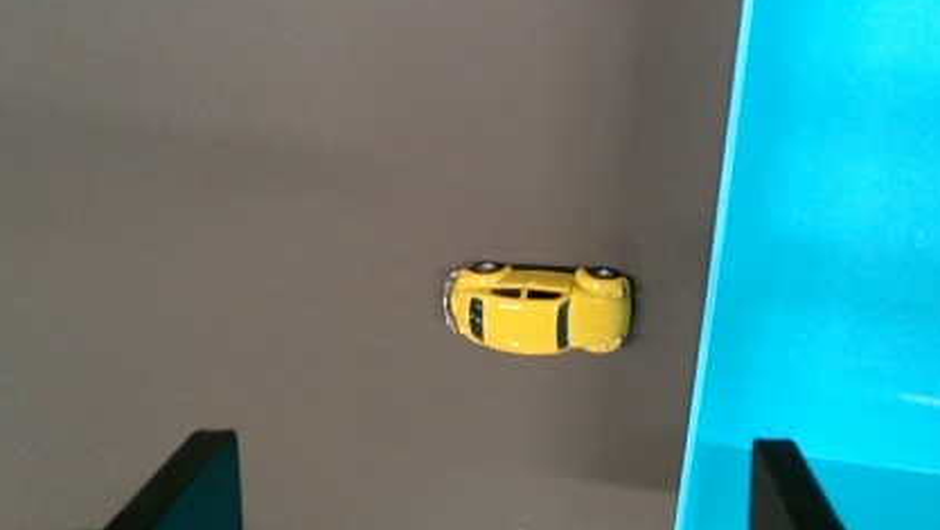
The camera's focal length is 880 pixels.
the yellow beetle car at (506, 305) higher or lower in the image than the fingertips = higher
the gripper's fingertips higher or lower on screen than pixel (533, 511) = higher
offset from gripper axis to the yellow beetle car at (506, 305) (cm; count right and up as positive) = -1.7, -7.2
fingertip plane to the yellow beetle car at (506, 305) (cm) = 32.3
